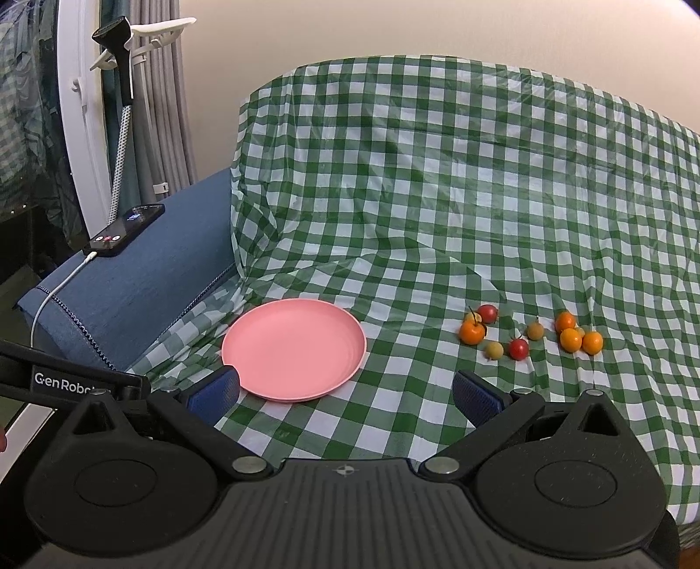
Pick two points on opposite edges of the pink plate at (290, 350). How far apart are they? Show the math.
Actual span ≈ 19.6 cm
Edge pixels: (222, 350), (365, 350)
Span in pixels = 365 - 222 = 143 px
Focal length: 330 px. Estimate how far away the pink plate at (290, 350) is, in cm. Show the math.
Depth = focal length × actual span / span in pixels = 330 × 19.6 / 143 = 45.2 cm
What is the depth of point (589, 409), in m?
0.07
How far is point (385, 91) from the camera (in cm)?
64.2
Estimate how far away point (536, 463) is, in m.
0.05
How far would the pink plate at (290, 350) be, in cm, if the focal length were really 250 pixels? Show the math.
Depth = focal length × actual span / span in pixels = 250 × 19.6 / 143 = 34.3 cm
